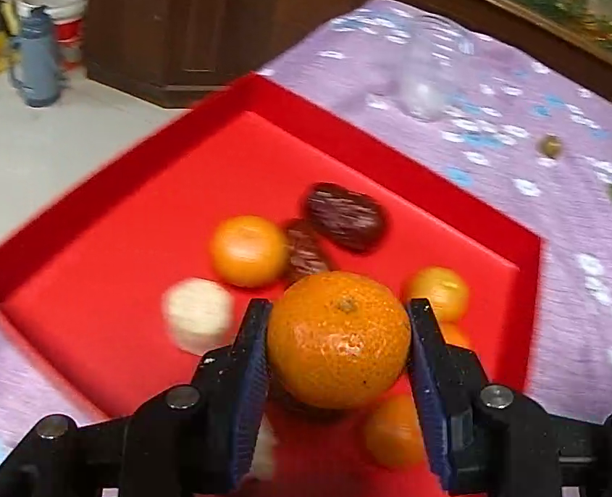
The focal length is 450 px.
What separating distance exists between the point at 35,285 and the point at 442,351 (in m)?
0.186

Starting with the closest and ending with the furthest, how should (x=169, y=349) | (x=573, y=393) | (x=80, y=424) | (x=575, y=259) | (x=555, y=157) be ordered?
(x=80, y=424)
(x=169, y=349)
(x=573, y=393)
(x=575, y=259)
(x=555, y=157)

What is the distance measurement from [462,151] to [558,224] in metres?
0.112

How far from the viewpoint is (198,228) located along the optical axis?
0.239 m

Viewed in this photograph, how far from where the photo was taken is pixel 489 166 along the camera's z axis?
1.240 feet

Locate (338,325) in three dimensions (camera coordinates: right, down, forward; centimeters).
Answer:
(0.7, 1.8, 10.0)

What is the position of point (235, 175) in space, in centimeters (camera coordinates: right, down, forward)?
(-4.4, -4.5, 27.3)

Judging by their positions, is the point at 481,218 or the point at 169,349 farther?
the point at 481,218

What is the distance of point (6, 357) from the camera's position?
0.166m

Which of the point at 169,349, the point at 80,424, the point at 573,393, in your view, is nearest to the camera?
the point at 80,424

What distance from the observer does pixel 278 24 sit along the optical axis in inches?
53.52

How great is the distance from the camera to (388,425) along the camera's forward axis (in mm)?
173

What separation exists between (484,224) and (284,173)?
139 millimetres

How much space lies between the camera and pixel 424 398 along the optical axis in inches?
3.63

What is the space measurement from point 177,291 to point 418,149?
0.851ft

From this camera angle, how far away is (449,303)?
22.3 cm

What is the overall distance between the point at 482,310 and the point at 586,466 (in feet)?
0.672

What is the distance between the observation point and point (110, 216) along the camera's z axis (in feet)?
0.738

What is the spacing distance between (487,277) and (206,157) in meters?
0.200

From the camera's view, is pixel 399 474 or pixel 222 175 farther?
pixel 222 175

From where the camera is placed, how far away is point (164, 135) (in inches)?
9.34

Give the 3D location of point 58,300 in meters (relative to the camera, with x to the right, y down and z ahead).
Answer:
(-0.117, 0.027, 0.188)

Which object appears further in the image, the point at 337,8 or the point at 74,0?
the point at 74,0
